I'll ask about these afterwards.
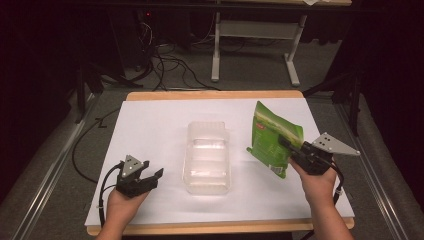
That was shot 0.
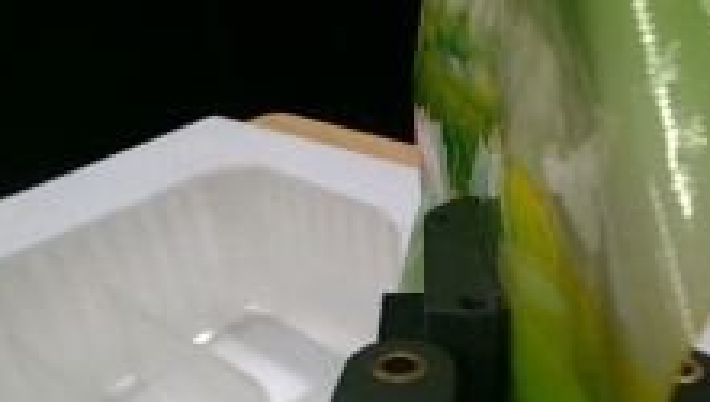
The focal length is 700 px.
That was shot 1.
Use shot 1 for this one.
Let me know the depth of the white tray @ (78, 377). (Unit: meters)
Approx. 0.357 m
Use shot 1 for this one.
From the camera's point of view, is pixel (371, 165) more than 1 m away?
No
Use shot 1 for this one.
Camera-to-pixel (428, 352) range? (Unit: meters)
Approx. 0.076 m
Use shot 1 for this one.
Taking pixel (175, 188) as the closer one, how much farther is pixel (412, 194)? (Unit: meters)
Approx. 0.151 m
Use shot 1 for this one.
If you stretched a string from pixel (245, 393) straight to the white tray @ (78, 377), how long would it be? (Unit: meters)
Approx. 0.112 m
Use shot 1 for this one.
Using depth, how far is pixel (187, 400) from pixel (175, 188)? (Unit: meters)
Approx. 0.109 m
